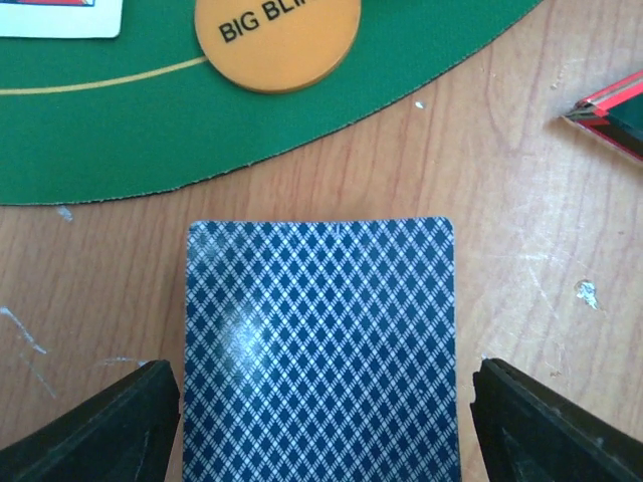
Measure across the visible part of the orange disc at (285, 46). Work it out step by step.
True size ≈ 4.4 cm
Opposite edges: (202, 46), (351, 46)
Size in pixels = 351 - 202 = 149 px
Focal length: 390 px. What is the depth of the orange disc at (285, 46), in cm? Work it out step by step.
Depth = focal length · true size / size in pixels = 390 · 4.4 / 149 = 11.5 cm
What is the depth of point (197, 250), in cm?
8.7
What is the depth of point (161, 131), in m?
0.117
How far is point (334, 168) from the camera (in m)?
0.115
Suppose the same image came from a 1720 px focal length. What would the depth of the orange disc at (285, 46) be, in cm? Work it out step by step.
Depth = focal length · true size / size in pixels = 1720 · 4.4 / 149 = 50.8 cm
